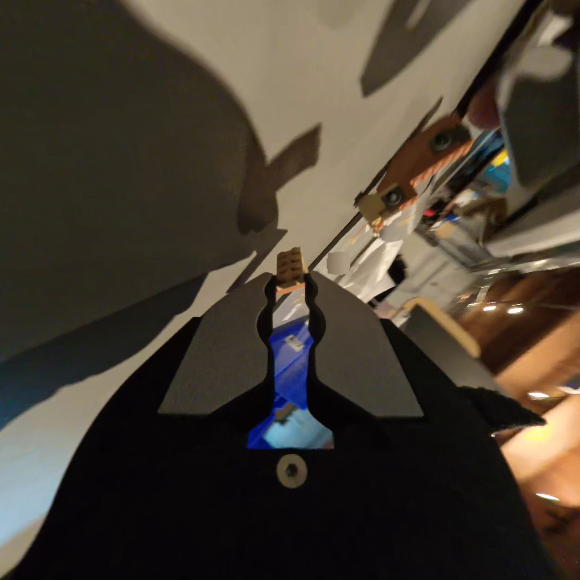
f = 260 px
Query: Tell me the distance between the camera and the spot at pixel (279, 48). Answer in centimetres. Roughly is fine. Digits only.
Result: 7
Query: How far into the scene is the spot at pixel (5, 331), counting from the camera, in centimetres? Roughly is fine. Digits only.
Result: 7
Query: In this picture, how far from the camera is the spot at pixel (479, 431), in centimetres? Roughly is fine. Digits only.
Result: 6
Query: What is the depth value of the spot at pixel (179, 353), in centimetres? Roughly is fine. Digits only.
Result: 8
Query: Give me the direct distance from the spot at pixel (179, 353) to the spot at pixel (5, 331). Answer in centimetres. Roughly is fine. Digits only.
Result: 5
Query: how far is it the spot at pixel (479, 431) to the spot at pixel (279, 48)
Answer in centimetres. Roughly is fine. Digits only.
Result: 11
